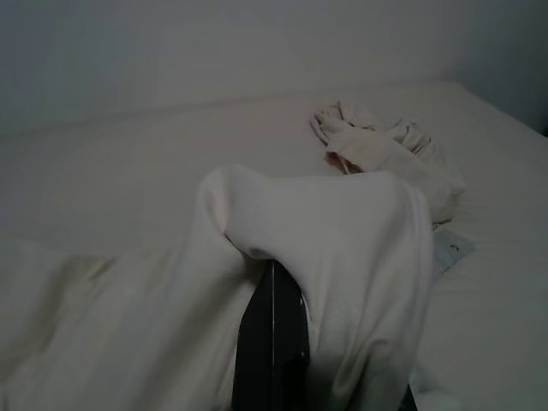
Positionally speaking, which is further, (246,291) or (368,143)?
(368,143)

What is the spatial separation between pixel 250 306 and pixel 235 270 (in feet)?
0.068

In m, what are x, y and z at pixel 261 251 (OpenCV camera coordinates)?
(-0.004, 0.014, 0.094)

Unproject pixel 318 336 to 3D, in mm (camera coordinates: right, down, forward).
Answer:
(9, 28, 72)

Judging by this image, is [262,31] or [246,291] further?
[262,31]

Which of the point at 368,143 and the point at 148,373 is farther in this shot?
the point at 368,143

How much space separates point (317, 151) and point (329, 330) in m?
0.716

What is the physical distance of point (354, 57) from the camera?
94.9cm

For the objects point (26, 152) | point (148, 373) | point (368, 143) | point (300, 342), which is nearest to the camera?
point (300, 342)

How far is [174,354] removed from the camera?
0.308 feet

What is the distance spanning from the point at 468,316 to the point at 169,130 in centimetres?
73.6

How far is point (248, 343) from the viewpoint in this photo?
7.2cm

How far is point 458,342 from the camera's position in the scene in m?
0.437

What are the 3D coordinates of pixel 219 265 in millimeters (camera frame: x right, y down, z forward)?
(-16, 19, 100)

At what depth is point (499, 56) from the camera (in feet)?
3.413

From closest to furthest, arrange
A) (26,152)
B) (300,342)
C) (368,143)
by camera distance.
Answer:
(300,342) < (368,143) < (26,152)

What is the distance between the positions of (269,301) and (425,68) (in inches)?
43.95

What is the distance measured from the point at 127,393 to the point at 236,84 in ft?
3.010

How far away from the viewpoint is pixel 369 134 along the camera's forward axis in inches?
26.68

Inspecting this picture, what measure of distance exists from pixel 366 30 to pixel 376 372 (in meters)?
0.982

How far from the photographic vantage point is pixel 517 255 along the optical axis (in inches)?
21.45

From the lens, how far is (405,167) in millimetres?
617

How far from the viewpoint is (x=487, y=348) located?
430 millimetres
